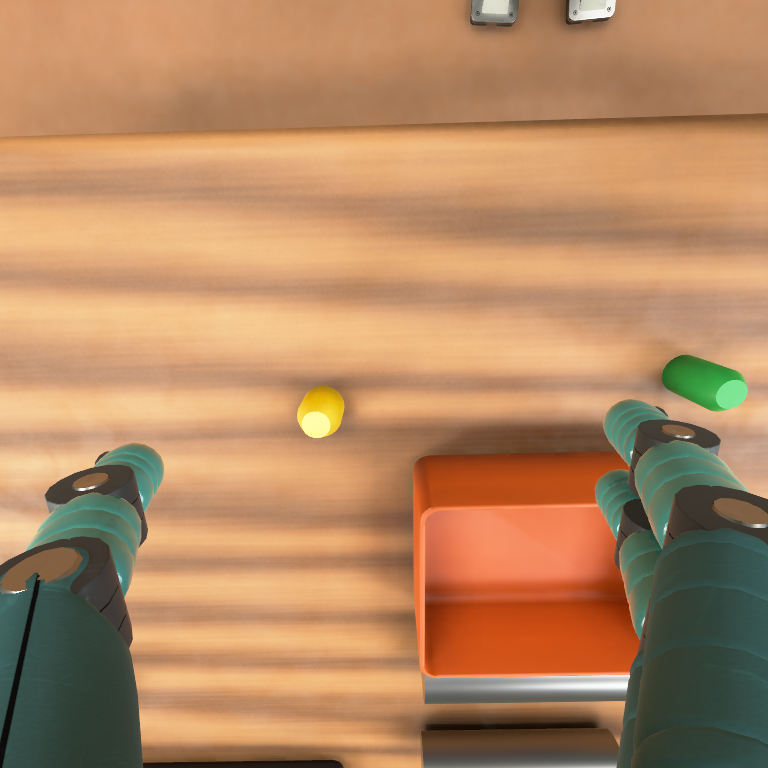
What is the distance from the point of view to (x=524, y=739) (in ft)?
1.058

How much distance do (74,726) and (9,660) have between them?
1.5 cm

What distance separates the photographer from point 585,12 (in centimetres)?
86.9

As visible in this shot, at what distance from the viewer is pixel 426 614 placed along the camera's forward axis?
28.8 centimetres

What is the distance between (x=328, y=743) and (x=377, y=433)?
29.2 cm

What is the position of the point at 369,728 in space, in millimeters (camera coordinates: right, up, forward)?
(-12, -289, 346)

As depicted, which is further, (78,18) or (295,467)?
(78,18)

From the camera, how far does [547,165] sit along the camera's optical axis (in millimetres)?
217

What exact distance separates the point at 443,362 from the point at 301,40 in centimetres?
101.2

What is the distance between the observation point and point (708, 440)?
92 millimetres

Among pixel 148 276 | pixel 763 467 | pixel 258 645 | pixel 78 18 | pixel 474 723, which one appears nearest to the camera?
pixel 148 276

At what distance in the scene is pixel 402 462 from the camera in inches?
10.64

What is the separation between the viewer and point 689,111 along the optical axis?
94.5 centimetres

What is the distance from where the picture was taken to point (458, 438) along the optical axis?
26.5 cm

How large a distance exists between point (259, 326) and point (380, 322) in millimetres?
71

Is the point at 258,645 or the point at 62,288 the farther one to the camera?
the point at 258,645

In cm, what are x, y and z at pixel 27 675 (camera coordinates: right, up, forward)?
(-4.5, -3.7, 5.3)

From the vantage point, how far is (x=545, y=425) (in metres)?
0.262

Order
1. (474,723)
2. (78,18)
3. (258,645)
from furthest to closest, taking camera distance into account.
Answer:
(78,18) > (474,723) > (258,645)

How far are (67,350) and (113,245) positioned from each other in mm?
72

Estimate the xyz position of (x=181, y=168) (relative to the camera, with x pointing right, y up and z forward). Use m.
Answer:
(-0.107, 0.114, 0.218)

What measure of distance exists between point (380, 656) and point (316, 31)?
114.8cm
